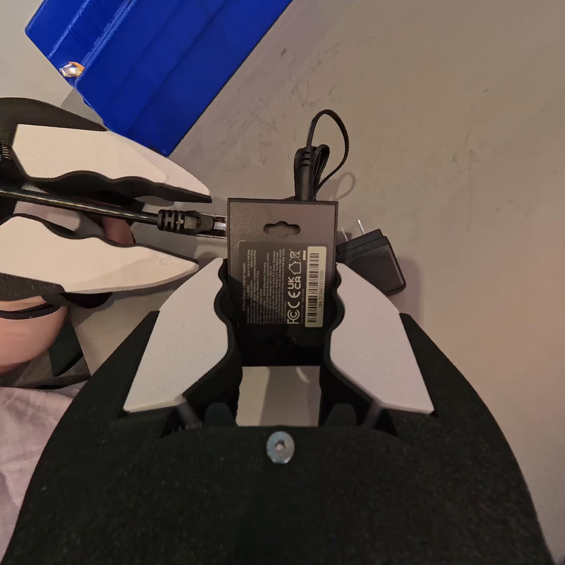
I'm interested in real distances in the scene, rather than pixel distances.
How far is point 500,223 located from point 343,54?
21.5cm

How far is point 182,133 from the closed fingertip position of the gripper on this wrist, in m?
0.26

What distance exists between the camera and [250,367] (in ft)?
0.65

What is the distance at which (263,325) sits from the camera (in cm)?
11.5

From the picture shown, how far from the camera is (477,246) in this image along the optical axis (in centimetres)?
15.7

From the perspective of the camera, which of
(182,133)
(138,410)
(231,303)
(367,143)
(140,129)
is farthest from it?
(182,133)

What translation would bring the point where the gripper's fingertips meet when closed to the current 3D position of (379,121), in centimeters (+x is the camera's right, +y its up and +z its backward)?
(8.3, 12.7, -6.0)

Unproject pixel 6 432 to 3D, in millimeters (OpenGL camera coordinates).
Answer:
(-294, -160, -252)

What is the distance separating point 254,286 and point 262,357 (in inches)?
1.37

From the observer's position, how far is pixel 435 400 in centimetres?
6.2

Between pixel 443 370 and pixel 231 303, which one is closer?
pixel 443 370

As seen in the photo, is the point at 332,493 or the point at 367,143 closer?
the point at 332,493

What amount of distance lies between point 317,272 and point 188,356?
6.8cm

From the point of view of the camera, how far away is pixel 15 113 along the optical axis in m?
0.11

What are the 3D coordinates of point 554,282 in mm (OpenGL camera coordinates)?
(160, 0, -139)

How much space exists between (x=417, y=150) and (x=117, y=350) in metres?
0.23

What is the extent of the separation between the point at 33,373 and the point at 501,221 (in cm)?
78.0

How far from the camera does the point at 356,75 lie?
221mm

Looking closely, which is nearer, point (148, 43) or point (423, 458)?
point (423, 458)

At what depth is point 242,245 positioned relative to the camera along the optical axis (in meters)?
0.11

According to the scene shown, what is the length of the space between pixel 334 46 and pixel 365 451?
13.06 inches

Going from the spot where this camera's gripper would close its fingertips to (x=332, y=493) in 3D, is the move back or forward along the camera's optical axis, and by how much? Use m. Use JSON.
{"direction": "back", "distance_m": 0.100}

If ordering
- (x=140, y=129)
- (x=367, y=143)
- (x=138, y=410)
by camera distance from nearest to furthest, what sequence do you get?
1. (x=138, y=410)
2. (x=367, y=143)
3. (x=140, y=129)

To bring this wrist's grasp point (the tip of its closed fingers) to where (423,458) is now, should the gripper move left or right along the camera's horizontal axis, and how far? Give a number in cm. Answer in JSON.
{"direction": "right", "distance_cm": 2.9}

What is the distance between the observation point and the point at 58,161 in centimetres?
11.0

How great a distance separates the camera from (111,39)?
0.20 metres

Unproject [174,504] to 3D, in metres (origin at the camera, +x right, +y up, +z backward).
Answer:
(-0.019, -0.038, -0.041)
